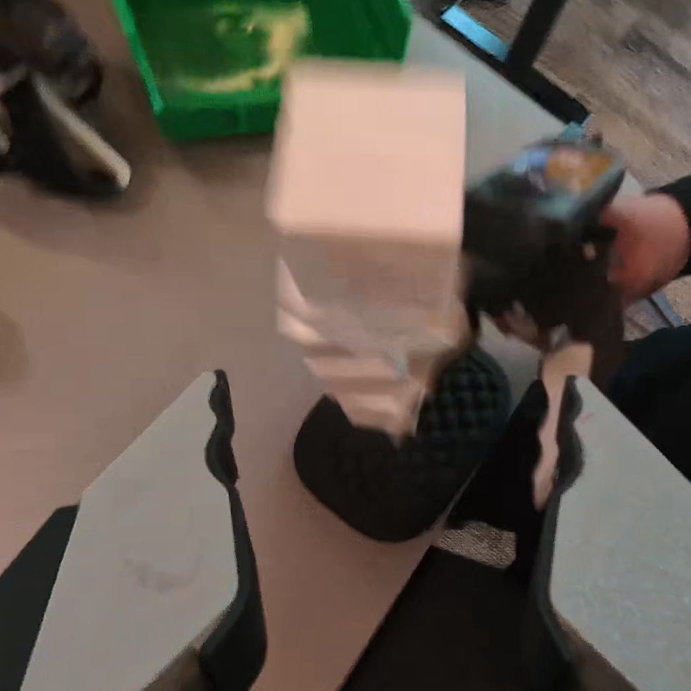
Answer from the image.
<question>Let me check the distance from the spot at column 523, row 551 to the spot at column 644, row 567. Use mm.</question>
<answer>334 millimeters</answer>
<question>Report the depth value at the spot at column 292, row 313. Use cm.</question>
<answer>23.6 centimeters</answer>
